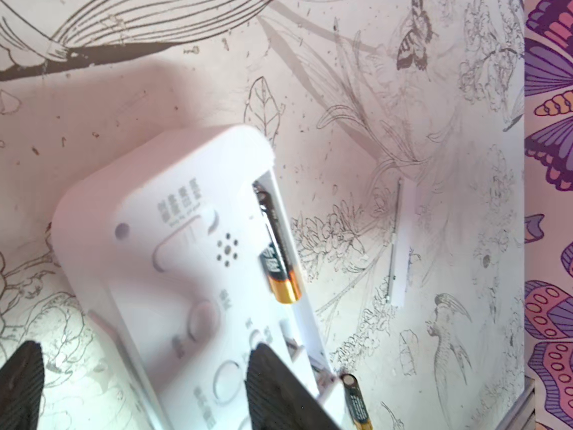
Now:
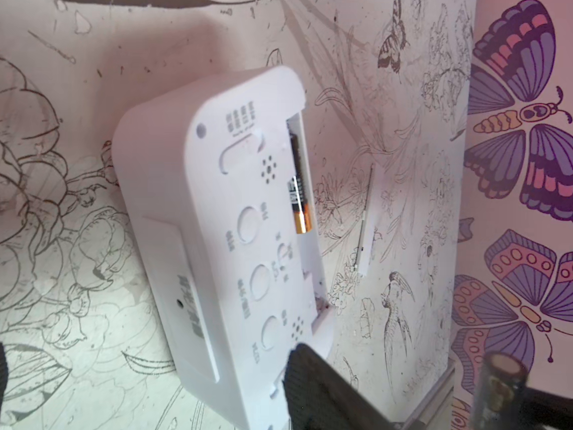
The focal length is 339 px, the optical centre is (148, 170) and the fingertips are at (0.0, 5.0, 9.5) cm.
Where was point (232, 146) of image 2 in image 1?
[169, 238]
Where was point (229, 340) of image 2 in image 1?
out of view
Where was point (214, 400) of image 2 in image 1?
out of view
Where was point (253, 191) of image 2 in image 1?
[205, 281]
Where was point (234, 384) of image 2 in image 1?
out of view
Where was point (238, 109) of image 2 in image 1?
[175, 193]
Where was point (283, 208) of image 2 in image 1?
[253, 289]
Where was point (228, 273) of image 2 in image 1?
[179, 384]
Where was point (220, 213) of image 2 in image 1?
[160, 319]
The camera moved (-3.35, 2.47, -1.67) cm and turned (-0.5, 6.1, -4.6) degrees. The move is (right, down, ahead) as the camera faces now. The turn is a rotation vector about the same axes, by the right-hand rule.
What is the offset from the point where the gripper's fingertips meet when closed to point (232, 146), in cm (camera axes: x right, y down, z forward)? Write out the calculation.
Same point in image 1: (169, 238)
Lens distortion: small
Without the rotation = (169, 238) rotated by (0.5, -6.1, 4.6) degrees = (128, 235)
Disparity in x = 128 - 232 = -104 px
Pixels from centre = 128 - 148 = -20 px
Depth = (focal length * move right - pixels from centre * move ahead) / disparity = (339 * (-3.35) - (-20) * (-1.67)) / (-104) = (-1135.65 - 33.4) / (-104) = -1169.05 / (-104) = 11.2 cm
Right of the camera = (x - centre x) * depth / focal length = (232 - 148) * 11.2 / 339 = 2.8 cm
Down from the camera = (y - centre y) * depth / focal length = (146 - 170) * 11.2 / 339 = -0.8 cm
Offset = (right, down, depth) - fingertips = (2.8, -0.8, 11.2) - (0.0, 5.0, 9.5) = (2.8, -5.8, 1.7) cm
Would the fingertips close on that exact spot? no
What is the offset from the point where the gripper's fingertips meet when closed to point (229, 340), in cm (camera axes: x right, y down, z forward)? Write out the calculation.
Same point in image 1: out of view, so can't triangulate
Estimated depth ~ 11.8 cm
Right of the camera ~ 2.8 cm
Down from the camera ~ 5.6 cm
Offset = (right, down, depth) - fingertips = (2.8, 5.6, 11.8) - (0.0, 5.0, 9.5) = (2.8, 0.6, 2.3) cm
Would the fingertips close on that exact spot? no
